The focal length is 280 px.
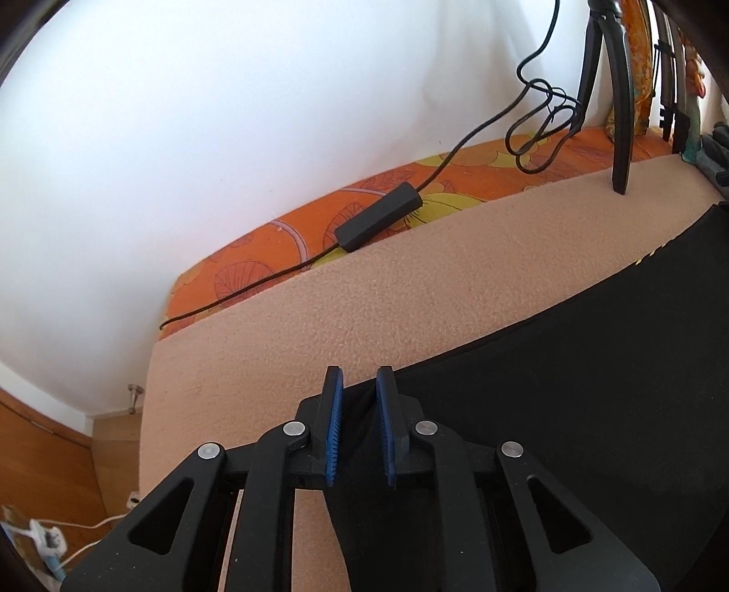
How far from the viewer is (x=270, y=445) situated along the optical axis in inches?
2.69

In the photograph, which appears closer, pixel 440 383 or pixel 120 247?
pixel 440 383

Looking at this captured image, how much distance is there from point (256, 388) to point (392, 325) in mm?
97

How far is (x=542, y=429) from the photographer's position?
9.8 centimetres

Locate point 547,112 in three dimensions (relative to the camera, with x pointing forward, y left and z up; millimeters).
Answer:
(203, -210, 211)

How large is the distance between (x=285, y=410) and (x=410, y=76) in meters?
0.274

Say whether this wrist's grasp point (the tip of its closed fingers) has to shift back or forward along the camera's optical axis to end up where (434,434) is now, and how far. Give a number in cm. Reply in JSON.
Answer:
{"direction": "back", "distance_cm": 5.7}

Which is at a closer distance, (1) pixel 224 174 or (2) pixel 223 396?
(2) pixel 223 396

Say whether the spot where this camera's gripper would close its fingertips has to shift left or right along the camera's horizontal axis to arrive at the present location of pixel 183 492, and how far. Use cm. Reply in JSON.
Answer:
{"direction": "left", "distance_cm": 4.7}

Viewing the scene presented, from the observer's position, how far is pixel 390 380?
4.18 inches

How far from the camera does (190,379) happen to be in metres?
0.197

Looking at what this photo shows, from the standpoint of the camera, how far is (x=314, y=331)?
178 mm

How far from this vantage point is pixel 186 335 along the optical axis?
22.9 centimetres

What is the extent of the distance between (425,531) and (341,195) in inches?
10.62

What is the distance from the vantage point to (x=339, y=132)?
0.217m

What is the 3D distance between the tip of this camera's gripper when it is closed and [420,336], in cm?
4.3

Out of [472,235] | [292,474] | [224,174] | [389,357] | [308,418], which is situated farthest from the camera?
[224,174]

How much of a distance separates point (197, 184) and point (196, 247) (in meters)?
0.085

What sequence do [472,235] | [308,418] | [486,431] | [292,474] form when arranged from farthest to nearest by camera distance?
[472,235], [486,431], [308,418], [292,474]

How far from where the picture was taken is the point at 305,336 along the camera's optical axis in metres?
0.178

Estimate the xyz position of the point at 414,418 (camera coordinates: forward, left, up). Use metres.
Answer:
(0.085, -0.018, -0.038)

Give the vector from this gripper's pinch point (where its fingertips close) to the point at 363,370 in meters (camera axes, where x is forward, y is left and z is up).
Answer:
(0.022, -0.003, -0.003)

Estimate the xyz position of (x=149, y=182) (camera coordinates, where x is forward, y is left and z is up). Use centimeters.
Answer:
(20.1, 20.8, 11.9)

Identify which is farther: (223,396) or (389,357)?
(223,396)

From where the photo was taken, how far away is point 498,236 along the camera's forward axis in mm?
168

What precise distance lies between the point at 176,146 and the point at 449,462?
0.290 m

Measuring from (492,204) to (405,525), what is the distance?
0.691ft
